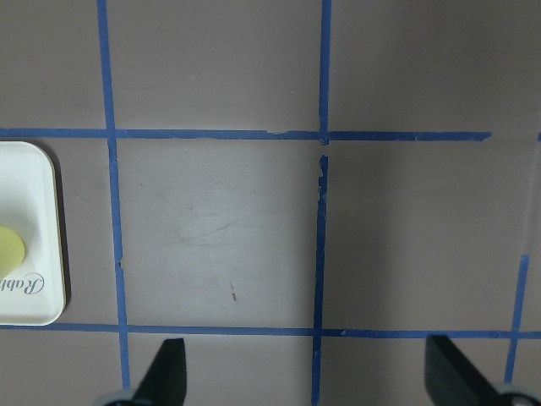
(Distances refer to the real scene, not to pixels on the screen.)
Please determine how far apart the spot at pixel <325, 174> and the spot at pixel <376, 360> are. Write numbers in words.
Twenty-four centimetres.

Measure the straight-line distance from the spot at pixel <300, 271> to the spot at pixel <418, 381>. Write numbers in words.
Twenty-one centimetres.

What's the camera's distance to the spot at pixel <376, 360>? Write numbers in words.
Forty-nine centimetres.

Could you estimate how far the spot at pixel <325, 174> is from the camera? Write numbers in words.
Forty-five centimetres.

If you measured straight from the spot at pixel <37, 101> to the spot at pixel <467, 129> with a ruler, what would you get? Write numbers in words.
Forty-eight centimetres.

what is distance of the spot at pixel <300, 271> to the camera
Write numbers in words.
Forty-seven centimetres.

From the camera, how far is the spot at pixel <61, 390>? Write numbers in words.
Fifty-one centimetres.

